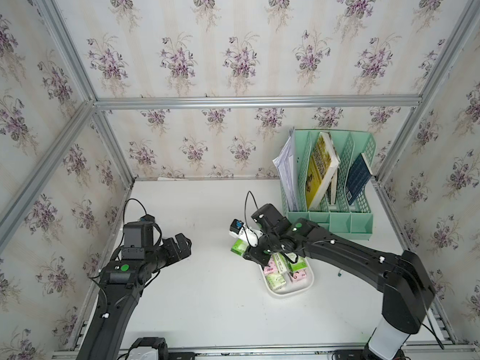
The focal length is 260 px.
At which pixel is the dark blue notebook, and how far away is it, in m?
(359, 174), 1.061 m
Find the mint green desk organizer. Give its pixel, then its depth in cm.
(336, 210), 111.6 cm
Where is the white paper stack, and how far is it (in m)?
(285, 161), 0.879 m
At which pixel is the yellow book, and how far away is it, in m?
(324, 161), 0.961 m
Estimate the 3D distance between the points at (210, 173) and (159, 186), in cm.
25.1
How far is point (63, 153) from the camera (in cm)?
77.4
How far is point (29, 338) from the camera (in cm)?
69.5
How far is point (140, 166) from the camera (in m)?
1.214
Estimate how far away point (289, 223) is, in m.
0.666
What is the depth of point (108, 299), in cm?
47.7
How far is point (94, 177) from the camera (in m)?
1.012
